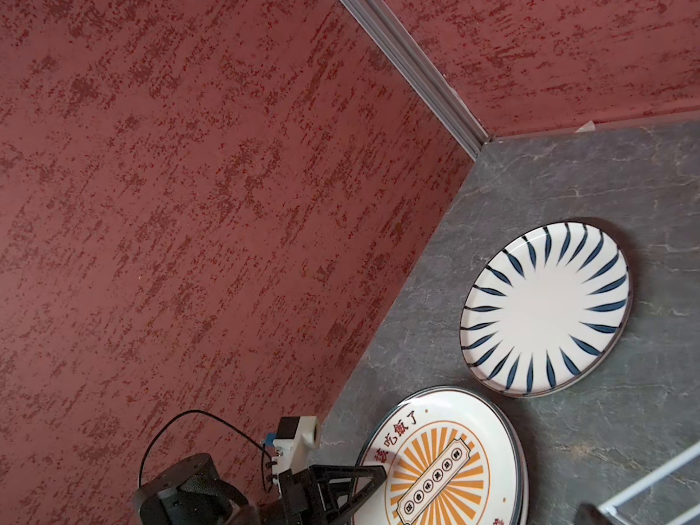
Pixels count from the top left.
Before I pick it up, is the plain-backed plate at (x=544, y=316) wider than 11 centimeters?
yes
How far from the camera would you say the plain-backed plate at (x=544, y=316) is in cm? Just the number.
44.1
